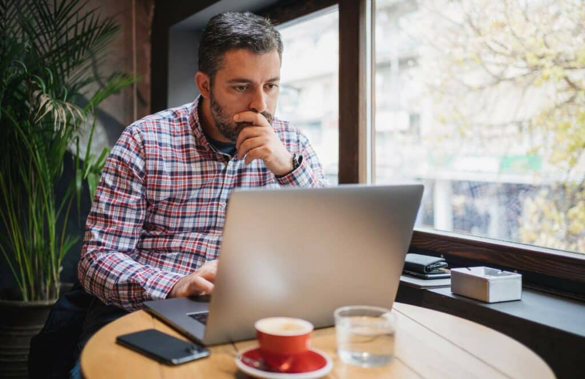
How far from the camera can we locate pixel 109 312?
5.08ft

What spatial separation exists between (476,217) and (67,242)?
192cm

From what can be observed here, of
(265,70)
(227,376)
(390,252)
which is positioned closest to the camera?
(227,376)

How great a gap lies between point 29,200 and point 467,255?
1922mm

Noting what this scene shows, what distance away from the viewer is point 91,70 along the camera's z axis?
3.27 metres

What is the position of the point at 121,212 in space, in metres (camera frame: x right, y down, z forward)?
(-0.49, 0.07, 1.59)

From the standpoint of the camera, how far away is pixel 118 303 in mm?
1440

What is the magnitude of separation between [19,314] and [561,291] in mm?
2239

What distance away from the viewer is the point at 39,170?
2516 millimetres

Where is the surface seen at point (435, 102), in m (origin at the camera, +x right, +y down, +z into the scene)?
(0.59, -0.36, 2.27)

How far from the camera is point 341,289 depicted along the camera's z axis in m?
0.95

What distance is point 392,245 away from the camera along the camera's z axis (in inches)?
37.8

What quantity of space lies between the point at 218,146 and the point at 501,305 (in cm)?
97

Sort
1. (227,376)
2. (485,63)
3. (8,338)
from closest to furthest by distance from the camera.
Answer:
(227,376) → (485,63) → (8,338)

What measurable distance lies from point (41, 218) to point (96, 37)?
0.93 meters

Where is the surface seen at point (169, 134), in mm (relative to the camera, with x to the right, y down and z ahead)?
(-387, -173, 1730)

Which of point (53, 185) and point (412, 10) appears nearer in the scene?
point (412, 10)

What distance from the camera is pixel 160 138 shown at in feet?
5.59

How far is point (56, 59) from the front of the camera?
281 cm

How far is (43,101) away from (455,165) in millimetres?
1768

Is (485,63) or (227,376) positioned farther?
(485,63)

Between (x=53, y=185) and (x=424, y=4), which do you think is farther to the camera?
(x=53, y=185)

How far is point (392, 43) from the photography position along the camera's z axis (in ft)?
7.88
